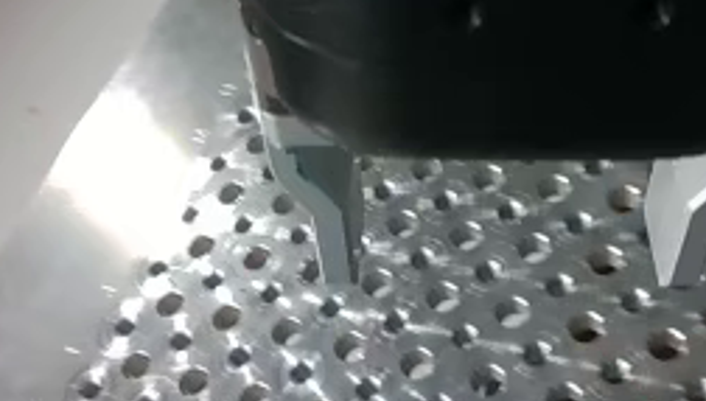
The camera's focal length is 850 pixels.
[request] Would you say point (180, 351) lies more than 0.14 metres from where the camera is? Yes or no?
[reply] yes
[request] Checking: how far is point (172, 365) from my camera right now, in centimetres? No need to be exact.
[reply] 25 centimetres
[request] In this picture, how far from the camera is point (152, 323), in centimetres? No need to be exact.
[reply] 26 centimetres
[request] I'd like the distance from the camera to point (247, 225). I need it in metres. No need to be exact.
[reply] 0.27 metres
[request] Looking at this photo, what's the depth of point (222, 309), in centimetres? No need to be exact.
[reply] 25 centimetres
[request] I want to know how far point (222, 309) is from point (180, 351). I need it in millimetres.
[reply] 16 millimetres
